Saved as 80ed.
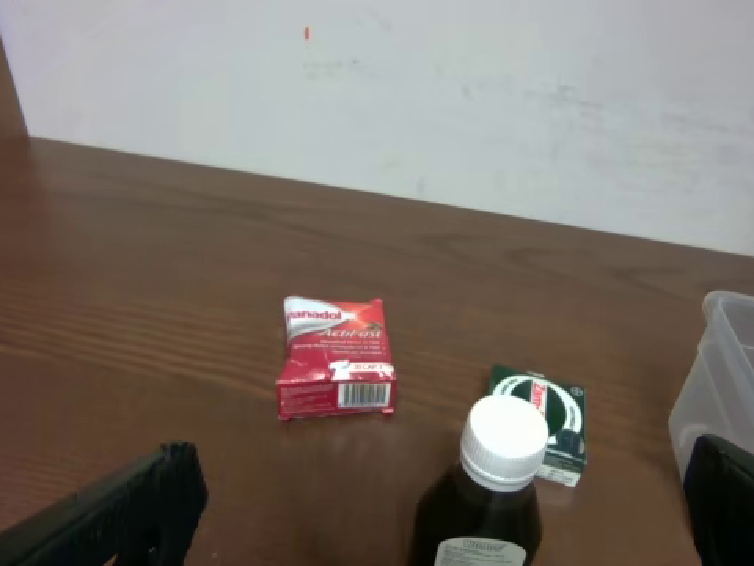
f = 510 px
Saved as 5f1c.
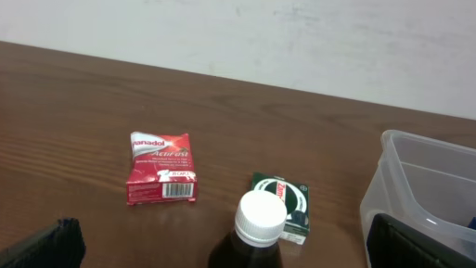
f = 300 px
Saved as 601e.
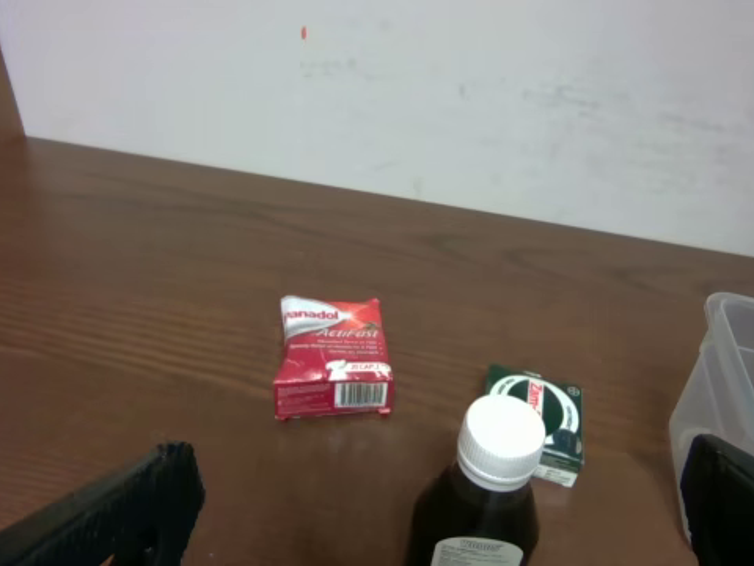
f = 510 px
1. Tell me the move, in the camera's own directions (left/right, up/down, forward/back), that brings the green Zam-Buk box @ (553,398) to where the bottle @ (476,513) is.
left: 6.0 cm, down: 1.2 cm, back: 13.2 cm
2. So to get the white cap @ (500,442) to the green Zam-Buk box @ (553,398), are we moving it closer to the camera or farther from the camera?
farther
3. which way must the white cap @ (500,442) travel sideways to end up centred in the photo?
left
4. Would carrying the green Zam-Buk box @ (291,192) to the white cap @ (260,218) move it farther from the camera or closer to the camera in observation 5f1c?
closer
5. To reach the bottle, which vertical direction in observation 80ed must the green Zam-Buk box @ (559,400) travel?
down
